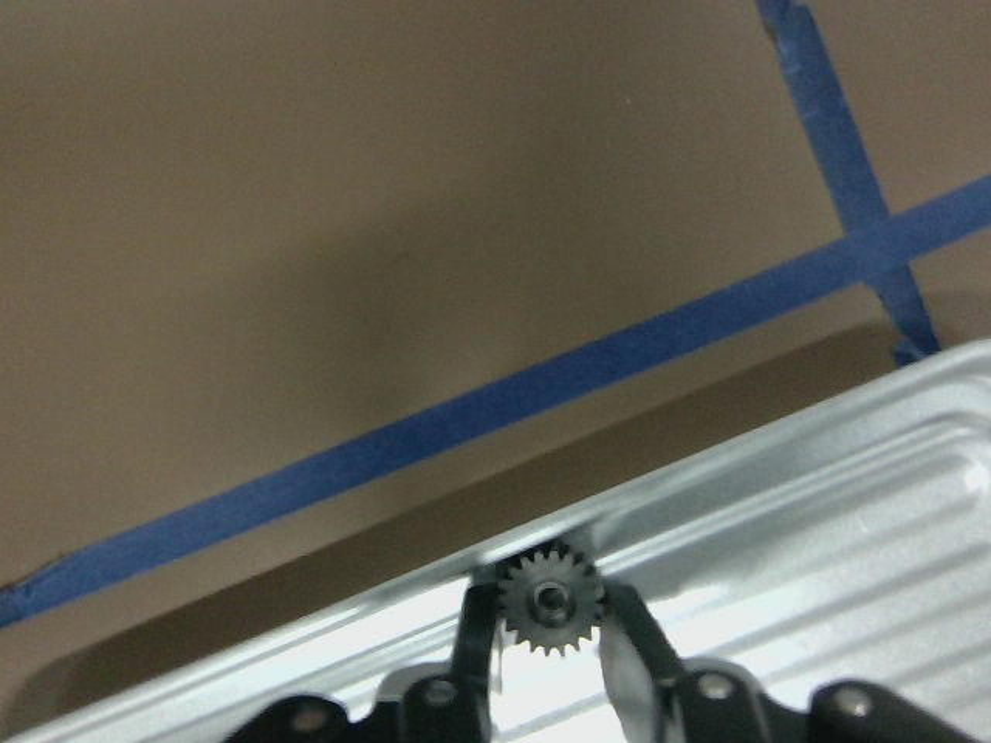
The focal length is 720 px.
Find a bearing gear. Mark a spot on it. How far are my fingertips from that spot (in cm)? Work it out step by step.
Where the fingertips would meet: pixel (551, 630), depth: about 16.0 cm
Bearing gear: pixel (552, 588), depth: about 14.6 cm
Ahead = object depth - fingertip depth = 14.6 - 16.0 = -1.4 cm
Right of the fingertips: about -0.1 cm
Down from the fingertips: about -1.4 cm
Total distance = sqrt(ahead^2 + right^2 + down^2) = sqrt((-1.4)^2 + (-0.1)^2 + (-1.4)^2) = 2.0 cm
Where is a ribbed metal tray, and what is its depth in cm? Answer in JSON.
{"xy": [810, 553], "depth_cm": 15.7}
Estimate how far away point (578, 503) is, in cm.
15.1
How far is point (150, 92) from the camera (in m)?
0.158
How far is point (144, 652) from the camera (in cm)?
16.6
